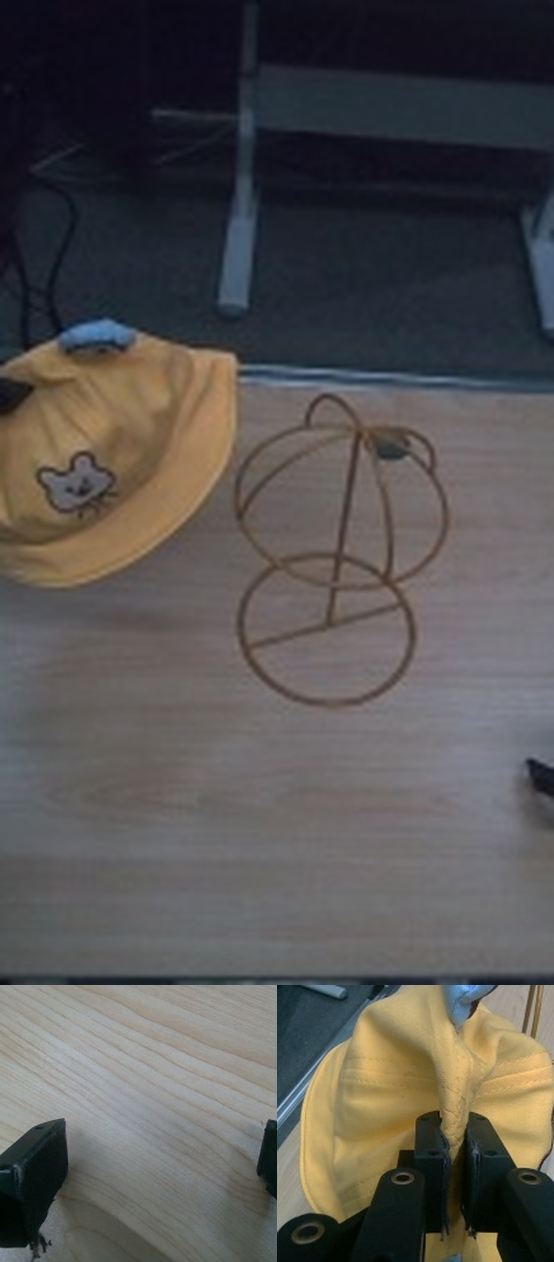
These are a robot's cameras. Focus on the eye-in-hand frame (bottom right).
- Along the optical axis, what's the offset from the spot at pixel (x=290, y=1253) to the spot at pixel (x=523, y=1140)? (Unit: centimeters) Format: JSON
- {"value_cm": 8.8}
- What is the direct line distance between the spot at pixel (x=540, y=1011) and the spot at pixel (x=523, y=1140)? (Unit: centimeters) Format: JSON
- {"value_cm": 46.6}
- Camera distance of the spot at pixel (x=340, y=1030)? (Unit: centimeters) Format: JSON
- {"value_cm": 145.5}
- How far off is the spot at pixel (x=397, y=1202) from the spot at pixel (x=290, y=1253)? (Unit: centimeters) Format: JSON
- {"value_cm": 2.3}
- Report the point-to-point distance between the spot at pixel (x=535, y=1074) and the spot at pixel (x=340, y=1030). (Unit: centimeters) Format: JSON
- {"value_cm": 147.1}
